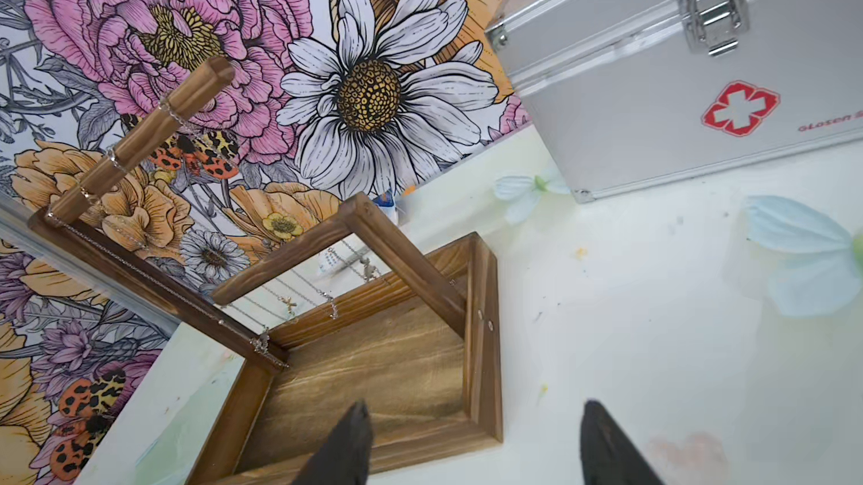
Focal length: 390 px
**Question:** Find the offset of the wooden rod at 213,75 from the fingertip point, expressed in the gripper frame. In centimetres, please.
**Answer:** left: 16.3 centimeters, up: 4.5 centimeters, forward: 18.1 centimeters

